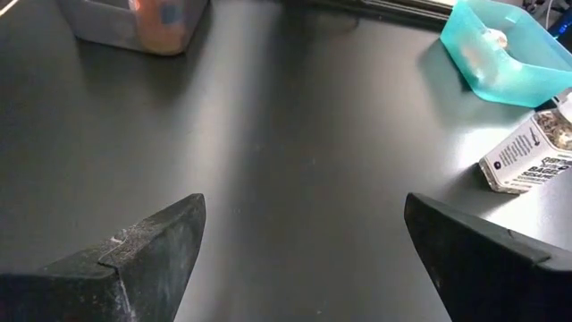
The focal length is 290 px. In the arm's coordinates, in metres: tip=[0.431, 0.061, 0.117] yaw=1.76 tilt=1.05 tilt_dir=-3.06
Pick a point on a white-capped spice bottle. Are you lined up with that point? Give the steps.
White-capped spice bottle: pixel (529, 159)
Where the gripper would land if it went straight down: (268, 294)
Offset right in the picture: about 0.235 m
Offset up in the picture: about 0.115 m
Picture right, in the arm's axes = (cos(yaw), sin(yaw)) = (cos(1.76), sin(1.76)) = (-0.188, 0.982)
Picture up, in the arm's axes = (-sin(yaw), cos(yaw)) = (-0.982, -0.188)
Move = offset right * picture right + offset up * picture up = 0.235 * (-0.188, 0.982) + 0.115 * (-0.982, -0.188) = (-0.157, 0.209) m
Target = tip + move = (0.431, 0.061) + (-0.157, 0.209) = (0.274, 0.270) m
Distance to move = sqrt((-0.157)^2 + 0.209^2) = 0.261 m
Lined up (within 0.02 m)? 0.261 >= 0.02, so no
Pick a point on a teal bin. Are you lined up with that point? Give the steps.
Teal bin: pixel (517, 75)
Where the gripper would land if it went straight down: (268, 294)
Offset right in the picture: about 0.308 m
Offset up in the picture: about 0.265 m
Picture right, in the arm's axes = (cos(yaw), sin(yaw)) = (cos(1.76), sin(1.76)) = (-0.188, 0.982)
Picture up, in the arm's axes = (-sin(yaw), cos(yaw)) = (-0.982, -0.188)
Move = offset right * picture right + offset up * picture up = 0.308 * (-0.188, 0.982) + 0.265 * (-0.982, -0.188) = (-0.318, 0.253) m
Target = tip + move = (0.431, 0.061) + (-0.318, 0.253) = (0.113, 0.314) m
Distance to move = sqrt((-0.318)^2 + 0.253^2) = 0.406 m
Lined up (within 0.02 m)? 0.406 >= 0.02, so no
